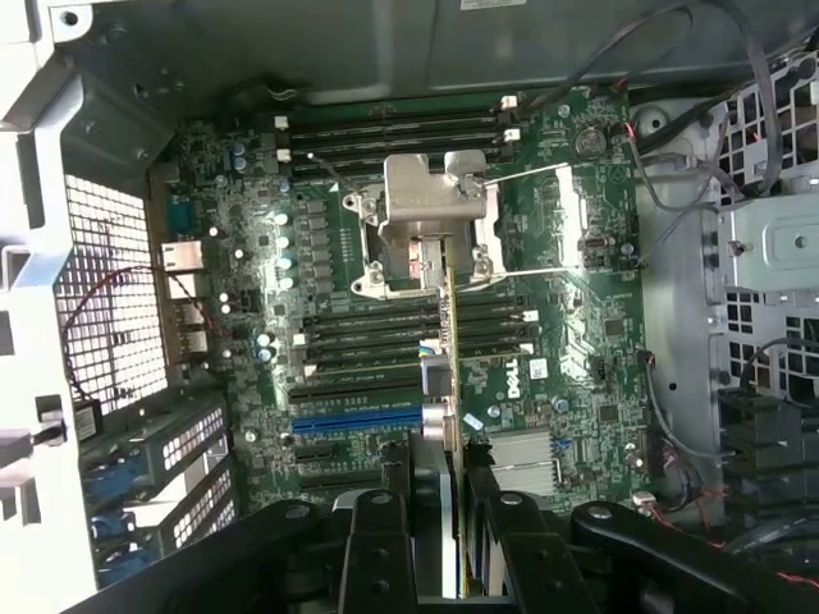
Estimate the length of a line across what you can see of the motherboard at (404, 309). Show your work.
Actual span ≈ 30.3 cm
Edge pixels: (180, 324), (640, 295)
Span in pixels = sqrt((640 - 180)^2 + (324 - 295)^2) = 461 px
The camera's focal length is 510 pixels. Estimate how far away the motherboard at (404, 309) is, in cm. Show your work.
Distance = focal length * actual span / span in pixels = 510 * 30.3 / 461 = 33.5 cm
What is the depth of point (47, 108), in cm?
19.3
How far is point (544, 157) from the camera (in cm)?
33.2
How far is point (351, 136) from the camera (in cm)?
32.6
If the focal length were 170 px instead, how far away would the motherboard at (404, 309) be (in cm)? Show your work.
Distance = focal length * actual span / span in pixels = 170 * 30.3 / 461 = 11.2 cm
